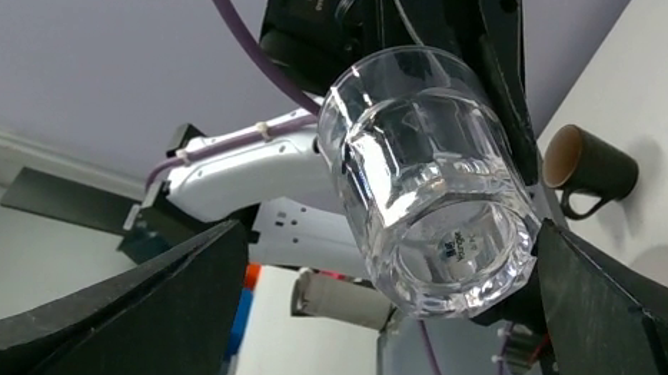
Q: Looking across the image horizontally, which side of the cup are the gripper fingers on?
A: Left.
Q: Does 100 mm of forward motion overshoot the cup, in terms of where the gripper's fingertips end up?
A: No.
